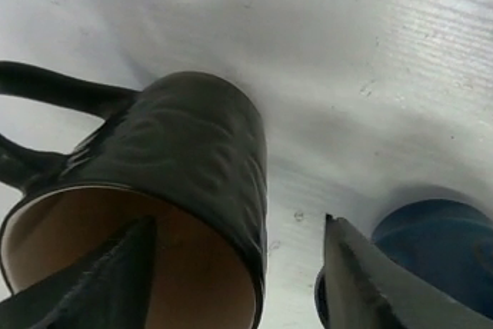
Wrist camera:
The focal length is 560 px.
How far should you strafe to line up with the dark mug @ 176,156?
14 millimeters left
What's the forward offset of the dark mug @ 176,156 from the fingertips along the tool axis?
13 millimeters
